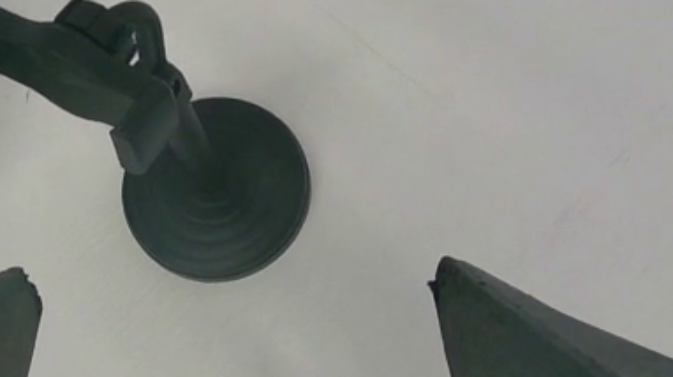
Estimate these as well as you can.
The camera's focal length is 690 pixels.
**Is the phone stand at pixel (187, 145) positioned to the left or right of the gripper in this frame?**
left

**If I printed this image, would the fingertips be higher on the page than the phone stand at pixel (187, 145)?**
no

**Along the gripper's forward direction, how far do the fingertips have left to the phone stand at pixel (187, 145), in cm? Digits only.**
15.2

